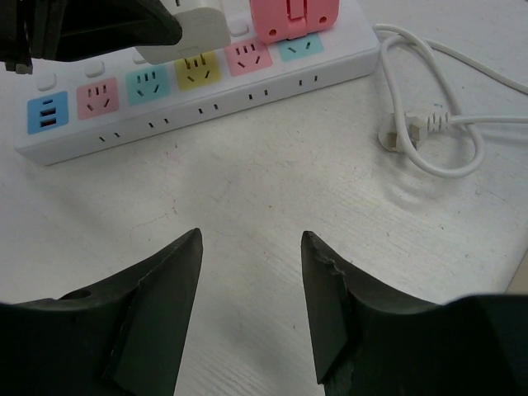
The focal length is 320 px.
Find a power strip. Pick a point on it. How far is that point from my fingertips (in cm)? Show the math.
Where the fingertips would meet: at (250, 238), depth ≈ 14.9 cm
Power strip: at (109, 101), depth ≈ 25.9 cm
Ahead = object depth − fingertip depth = 25.9 − 14.9 = 11.0 cm
Right of the fingertips ≈ -11.9 cm
Down from the fingertips ≈ -9.9 cm
Total distance = √(ahead² + right² + down²) = √(11.0² + (-11.9)² + (-9.9)²) = 19.0 cm
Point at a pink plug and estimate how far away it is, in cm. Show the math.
Pixel: (279, 20)
Edges: (253, 21), (334, 21)
Apparent size = 334 − 253 = 81 px
Physical size ≈ 6.5 cm
Distance = focal length × physical size ÷ apparent size = 320 × 6.5 ÷ 81 = 25.7 cm
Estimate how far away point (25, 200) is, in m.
0.27
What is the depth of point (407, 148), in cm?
22.4
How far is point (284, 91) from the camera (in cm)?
27.0
